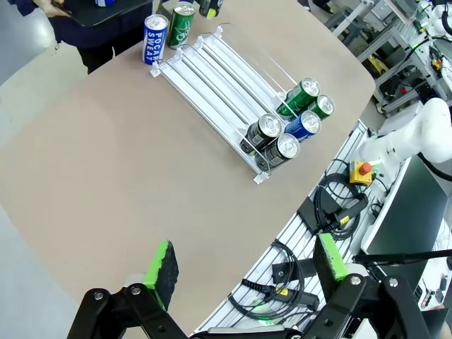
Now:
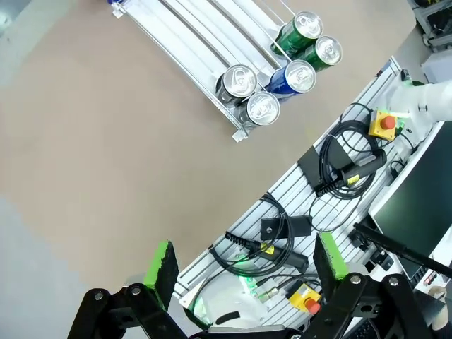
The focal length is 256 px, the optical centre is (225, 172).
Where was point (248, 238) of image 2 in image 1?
[263, 283]
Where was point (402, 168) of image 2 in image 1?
[380, 208]
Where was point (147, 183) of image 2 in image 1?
[181, 221]
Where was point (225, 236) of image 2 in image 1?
[242, 283]
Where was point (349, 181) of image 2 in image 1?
[341, 221]
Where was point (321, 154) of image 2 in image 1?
[315, 202]
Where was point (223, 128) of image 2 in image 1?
[245, 173]
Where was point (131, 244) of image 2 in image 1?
hidden
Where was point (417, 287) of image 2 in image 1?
hidden
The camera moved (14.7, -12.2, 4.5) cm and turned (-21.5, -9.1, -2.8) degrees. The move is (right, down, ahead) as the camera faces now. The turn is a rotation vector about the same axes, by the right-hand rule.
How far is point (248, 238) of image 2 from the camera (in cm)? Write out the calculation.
In image 1: (263, 283)
Lens distortion: too large to triangulate
Depth by eye ≈ 69.6 cm
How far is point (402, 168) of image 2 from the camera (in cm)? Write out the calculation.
In image 1: (380, 208)
Lens distortion: too large to triangulate
Depth by eye ≈ 73.0 cm
